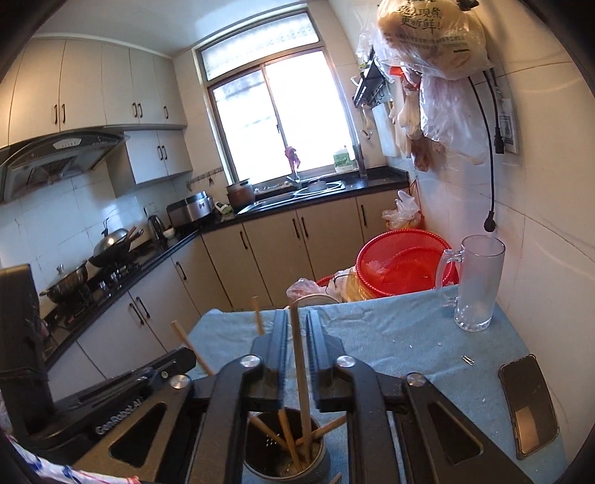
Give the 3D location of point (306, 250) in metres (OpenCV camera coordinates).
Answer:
(0.081, -0.047, 1.460)

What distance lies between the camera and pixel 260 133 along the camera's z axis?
1.768 metres

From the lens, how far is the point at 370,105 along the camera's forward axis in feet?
4.201

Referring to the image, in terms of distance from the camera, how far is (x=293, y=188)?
1757 mm

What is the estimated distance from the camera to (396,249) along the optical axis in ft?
2.702

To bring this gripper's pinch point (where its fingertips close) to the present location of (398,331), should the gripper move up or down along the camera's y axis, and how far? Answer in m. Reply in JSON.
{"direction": "down", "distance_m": 0.096}

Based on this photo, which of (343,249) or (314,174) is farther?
(314,174)

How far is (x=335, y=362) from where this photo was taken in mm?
77

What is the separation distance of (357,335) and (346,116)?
1.715m

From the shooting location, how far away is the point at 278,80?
1522 mm

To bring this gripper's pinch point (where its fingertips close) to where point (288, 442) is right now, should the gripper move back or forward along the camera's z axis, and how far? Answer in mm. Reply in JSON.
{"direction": "forward", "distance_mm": 36}

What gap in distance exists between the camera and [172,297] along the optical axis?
119.5 centimetres

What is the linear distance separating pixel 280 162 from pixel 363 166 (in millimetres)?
719

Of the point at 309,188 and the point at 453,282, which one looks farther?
the point at 309,188

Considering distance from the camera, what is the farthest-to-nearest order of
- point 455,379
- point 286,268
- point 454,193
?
point 286,268 → point 454,193 → point 455,379

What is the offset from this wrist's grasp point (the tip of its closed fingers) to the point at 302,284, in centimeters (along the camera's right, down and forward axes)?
(3.1, 7.0, 76.4)

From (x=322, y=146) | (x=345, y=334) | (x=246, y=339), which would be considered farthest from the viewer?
(x=322, y=146)

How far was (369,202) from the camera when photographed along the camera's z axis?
4.105 feet

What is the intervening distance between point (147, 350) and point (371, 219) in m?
1.439

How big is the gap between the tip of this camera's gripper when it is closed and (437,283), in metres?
0.320

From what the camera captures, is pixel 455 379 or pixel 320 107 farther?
pixel 320 107

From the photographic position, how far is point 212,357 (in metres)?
0.421

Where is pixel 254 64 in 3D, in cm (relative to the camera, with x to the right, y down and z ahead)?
(-34.4, -169.2, 145.8)

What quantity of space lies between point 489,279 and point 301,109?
6.128 ft

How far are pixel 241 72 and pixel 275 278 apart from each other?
1851 mm

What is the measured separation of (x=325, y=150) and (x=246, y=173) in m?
0.736

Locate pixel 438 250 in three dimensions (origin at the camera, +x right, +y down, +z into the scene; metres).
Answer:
(0.506, -0.025, 0.685)
